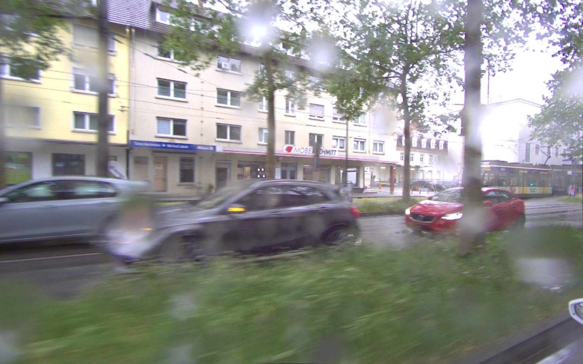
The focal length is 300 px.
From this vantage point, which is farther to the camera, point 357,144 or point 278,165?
point 357,144

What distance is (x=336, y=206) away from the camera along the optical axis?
5720 millimetres

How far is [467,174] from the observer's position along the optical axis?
475 centimetres

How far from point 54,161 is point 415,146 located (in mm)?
73557

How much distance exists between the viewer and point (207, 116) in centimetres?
2401

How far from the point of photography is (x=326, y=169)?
1248 inches

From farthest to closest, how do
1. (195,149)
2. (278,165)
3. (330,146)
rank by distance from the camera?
(330,146) → (278,165) → (195,149)

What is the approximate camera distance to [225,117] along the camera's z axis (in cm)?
2475

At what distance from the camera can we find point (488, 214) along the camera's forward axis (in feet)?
27.9

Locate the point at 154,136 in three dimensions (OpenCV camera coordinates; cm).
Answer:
(-1031, -336, 2207)

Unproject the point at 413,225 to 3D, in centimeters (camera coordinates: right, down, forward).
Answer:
(336, 112, 838)

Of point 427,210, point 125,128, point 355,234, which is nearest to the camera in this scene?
point 355,234

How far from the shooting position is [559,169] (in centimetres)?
3280

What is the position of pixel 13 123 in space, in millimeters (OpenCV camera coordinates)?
(-17161, -3568, 18281)

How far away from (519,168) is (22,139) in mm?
39006

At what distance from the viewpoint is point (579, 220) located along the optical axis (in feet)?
32.8

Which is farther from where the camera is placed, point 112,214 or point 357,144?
point 357,144

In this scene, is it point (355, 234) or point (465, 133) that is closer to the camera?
point (465, 133)

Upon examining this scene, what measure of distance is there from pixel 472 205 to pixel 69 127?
76.4ft

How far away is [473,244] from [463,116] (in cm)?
195

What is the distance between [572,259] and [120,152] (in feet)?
77.2

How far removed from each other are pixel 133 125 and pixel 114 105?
1697 mm

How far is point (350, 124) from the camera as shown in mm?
31388
